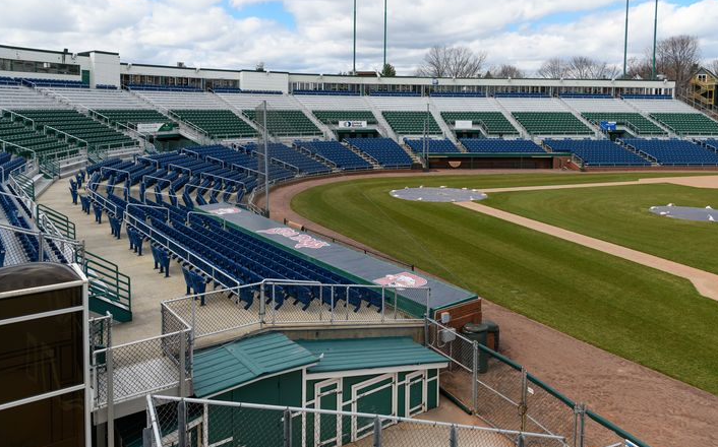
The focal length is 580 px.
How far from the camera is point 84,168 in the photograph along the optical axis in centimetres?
3568

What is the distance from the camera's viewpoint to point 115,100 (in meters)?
57.6

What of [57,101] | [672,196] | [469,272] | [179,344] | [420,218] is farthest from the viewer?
[57,101]

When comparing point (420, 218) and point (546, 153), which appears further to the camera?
point (546, 153)

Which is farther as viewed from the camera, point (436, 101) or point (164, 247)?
point (436, 101)

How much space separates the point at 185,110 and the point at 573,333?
53.0m

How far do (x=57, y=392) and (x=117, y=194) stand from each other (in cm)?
2741

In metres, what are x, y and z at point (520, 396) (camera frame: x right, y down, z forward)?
(3.61, 3.88, 12.94)

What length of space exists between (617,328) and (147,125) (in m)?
43.9

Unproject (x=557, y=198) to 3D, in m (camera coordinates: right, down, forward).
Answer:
(14.03, -1.76, 40.65)

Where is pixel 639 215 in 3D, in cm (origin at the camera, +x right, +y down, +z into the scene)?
(1653, -45, 3395)

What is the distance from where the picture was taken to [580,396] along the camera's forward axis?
1335cm

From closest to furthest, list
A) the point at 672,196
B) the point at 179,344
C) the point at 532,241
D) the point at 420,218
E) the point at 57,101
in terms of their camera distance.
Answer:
1. the point at 179,344
2. the point at 532,241
3. the point at 420,218
4. the point at 672,196
5. the point at 57,101

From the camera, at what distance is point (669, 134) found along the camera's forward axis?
7503 cm

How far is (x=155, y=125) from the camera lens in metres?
51.1

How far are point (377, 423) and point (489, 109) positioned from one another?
7518 centimetres

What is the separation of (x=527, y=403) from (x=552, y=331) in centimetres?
493

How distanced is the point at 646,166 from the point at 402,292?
57849 mm

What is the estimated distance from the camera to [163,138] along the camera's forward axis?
172ft

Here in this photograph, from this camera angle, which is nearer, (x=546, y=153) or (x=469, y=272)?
(x=469, y=272)

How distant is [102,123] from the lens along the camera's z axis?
1953 inches

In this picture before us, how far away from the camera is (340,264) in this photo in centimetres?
1771

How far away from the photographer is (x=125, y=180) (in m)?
32.9
